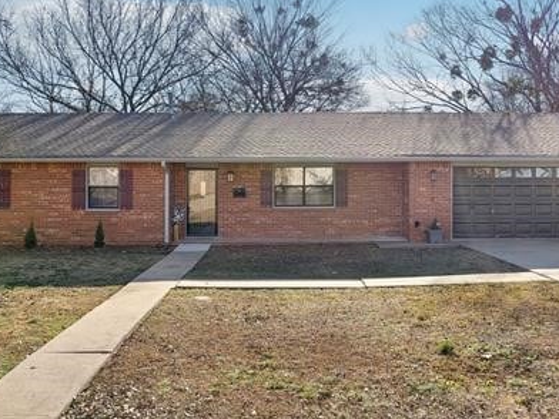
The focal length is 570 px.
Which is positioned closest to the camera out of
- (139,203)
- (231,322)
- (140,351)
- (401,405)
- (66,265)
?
(401,405)

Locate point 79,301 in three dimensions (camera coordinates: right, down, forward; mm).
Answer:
(-2928, 1337, 8409)

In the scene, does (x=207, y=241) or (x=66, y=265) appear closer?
(x=66, y=265)

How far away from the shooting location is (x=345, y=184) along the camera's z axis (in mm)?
14995

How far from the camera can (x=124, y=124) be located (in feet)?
55.5

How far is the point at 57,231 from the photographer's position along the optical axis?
14580mm

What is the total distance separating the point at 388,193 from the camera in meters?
15.1

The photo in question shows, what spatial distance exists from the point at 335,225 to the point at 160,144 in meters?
5.11

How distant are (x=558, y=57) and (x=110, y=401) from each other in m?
28.0

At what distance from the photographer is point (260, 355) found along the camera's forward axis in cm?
584

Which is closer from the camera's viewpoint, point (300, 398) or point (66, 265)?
point (300, 398)

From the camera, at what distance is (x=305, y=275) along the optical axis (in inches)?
419

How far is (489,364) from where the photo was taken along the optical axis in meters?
5.57

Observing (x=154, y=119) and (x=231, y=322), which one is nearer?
(x=231, y=322)

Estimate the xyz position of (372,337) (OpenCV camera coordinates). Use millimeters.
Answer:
(1053, 1433, 6529)

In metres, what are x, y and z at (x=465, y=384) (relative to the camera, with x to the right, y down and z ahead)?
(1.61, 1.51, 5.05)

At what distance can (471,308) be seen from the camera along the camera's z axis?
7854 millimetres

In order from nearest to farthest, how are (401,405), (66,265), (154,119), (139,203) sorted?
(401,405)
(66,265)
(139,203)
(154,119)

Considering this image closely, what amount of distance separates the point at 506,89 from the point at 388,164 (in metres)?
16.2

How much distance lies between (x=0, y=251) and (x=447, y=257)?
10428 mm

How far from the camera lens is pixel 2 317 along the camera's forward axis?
7446 mm

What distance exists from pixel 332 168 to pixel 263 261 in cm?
395

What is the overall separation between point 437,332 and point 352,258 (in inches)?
227
